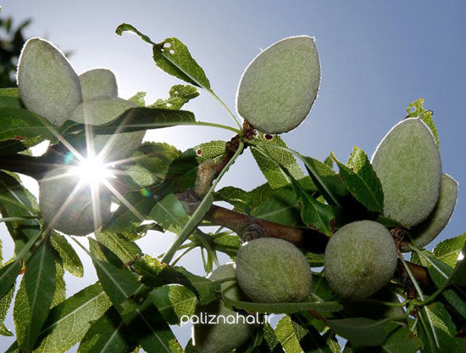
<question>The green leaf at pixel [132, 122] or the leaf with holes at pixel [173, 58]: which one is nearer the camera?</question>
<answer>green leaf</answer>
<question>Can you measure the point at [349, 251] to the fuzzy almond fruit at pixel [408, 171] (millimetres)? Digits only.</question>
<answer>41</answer>
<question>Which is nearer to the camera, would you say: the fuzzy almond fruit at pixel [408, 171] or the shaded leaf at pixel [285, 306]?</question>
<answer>shaded leaf</answer>
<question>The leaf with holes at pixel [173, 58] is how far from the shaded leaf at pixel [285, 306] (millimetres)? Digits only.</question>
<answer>111</answer>
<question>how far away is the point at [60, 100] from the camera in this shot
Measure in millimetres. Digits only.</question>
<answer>273</answer>
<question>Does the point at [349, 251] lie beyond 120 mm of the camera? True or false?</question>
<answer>True.</answer>
